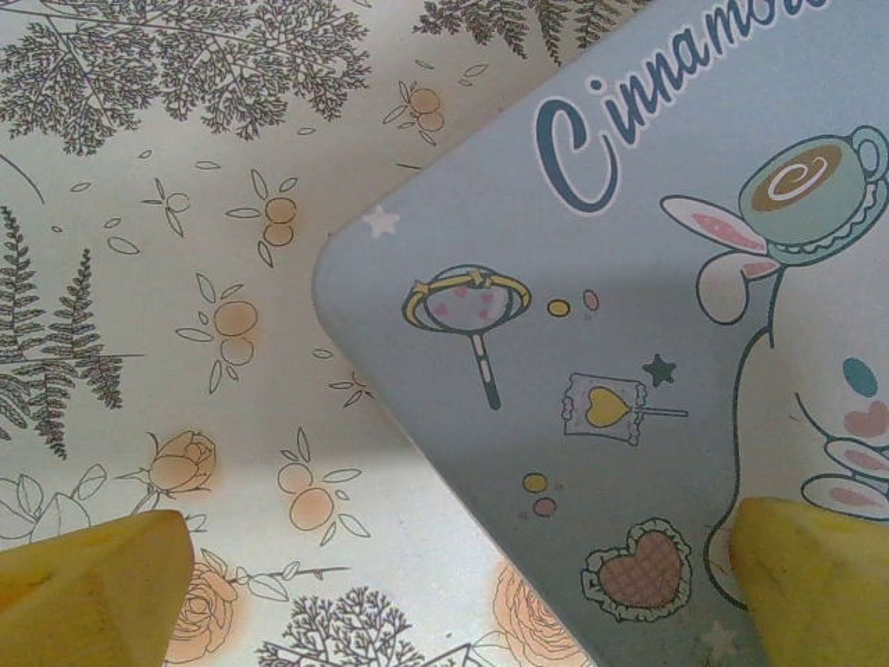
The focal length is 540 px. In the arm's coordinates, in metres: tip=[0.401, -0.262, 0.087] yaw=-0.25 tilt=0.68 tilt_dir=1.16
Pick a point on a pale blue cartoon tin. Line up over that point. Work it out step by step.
Pale blue cartoon tin: pixel (625, 320)
Where the gripper would land: (427, 501)
Error right in the picture ~ 0.029 m
Error up in the picture ~ 0.036 m
Picture right, in the arm's axes = (cos(yaw), sin(yaw)) = (cos(-0.25), sin(-0.25)) = (0.969, -0.247)
Picture up, in the arm's axes = (-sin(yaw), cos(yaw)) = (0.247, 0.969)
Move = error right * picture right + error up * picture up = 0.029 * (0.969, -0.247) + 0.036 * (0.247, 0.969) = (0.037, 0.028) m
New position = tip + move = (0.401, -0.262) + (0.037, 0.028) = (0.438, -0.234) m
Distance to move = sqrt(0.037**2 + 0.028**2) = 0.046 m
Already lined up (within 0.02 m)? 0.046 >= 0.02, so no
